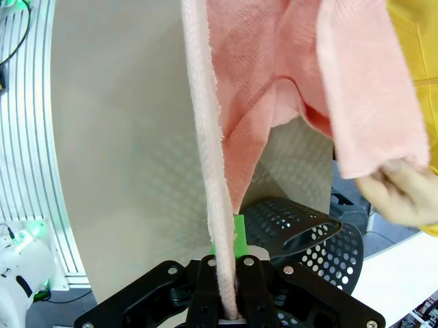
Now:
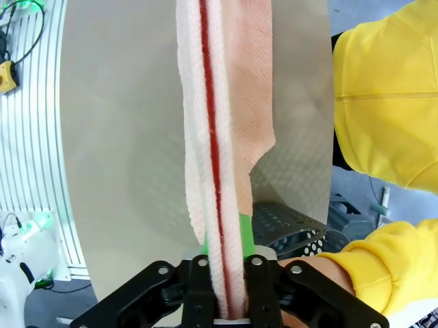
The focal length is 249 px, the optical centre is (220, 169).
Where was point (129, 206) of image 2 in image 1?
[129, 210]
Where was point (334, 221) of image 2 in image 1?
hidden
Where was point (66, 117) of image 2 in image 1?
[58, 119]
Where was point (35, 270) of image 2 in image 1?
[32, 283]
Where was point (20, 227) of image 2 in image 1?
[12, 238]
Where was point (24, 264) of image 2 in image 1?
[20, 277]
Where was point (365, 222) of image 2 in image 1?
[357, 212]
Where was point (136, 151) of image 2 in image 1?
[135, 151]
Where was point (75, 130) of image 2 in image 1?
[69, 132]
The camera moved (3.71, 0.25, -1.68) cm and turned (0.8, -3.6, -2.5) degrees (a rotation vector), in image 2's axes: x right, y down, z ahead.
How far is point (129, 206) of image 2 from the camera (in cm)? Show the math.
In image 1: (129, 210)
Lens distortion: too large to triangulate
Estimated depth ≈ 49.6 cm
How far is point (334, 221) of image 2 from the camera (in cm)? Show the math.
In image 1: hidden, so can't triangulate
Estimated depth ≈ 122.4 cm
